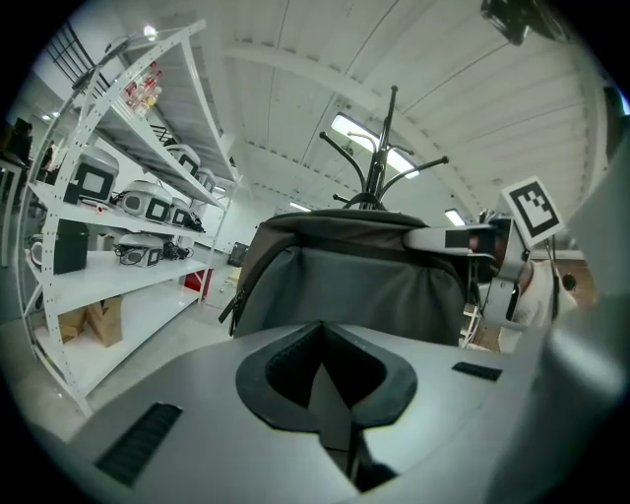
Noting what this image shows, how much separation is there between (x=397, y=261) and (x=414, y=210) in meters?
3.450

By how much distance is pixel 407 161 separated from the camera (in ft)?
4.474

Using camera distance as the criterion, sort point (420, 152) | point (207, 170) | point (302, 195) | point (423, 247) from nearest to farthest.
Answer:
1. point (423, 247)
2. point (207, 170)
3. point (420, 152)
4. point (302, 195)

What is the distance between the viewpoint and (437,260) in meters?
0.157

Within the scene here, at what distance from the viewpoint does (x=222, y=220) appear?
6.067ft

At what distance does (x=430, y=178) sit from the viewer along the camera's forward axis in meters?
1.806

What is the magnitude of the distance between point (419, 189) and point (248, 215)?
4.743 metres

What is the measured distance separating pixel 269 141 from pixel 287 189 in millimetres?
1827

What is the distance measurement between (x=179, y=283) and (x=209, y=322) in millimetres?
878

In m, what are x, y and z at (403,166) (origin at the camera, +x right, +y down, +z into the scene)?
(1.009, -0.978, 1.457)

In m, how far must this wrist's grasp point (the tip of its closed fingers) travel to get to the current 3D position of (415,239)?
0.134

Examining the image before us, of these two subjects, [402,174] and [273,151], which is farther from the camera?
[273,151]

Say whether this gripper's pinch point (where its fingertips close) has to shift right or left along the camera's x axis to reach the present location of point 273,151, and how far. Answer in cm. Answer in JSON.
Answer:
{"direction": "left", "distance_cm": 84.1}

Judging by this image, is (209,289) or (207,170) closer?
(207,170)

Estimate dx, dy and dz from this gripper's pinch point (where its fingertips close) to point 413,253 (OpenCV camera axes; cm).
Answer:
(12.1, -4.9, 6.6)

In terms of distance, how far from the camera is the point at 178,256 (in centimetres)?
139.8

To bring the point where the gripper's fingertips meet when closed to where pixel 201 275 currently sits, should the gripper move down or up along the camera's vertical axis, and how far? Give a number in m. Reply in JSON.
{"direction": "down", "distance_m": 0.311}

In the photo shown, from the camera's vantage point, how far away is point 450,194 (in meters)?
1.878

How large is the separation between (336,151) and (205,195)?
193.5cm

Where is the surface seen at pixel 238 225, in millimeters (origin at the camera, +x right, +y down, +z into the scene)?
(-2598, -819, 4594)

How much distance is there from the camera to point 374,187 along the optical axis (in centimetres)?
37.3

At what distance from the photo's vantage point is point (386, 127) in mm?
392

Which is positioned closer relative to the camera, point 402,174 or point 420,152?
point 402,174

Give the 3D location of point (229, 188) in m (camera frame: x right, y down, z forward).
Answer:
(-2.706, -1.937, 4.059)

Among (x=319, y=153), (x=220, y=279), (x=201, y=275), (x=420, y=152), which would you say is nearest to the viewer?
(x=420, y=152)

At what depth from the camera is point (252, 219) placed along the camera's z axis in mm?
4675

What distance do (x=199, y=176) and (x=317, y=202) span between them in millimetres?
3471
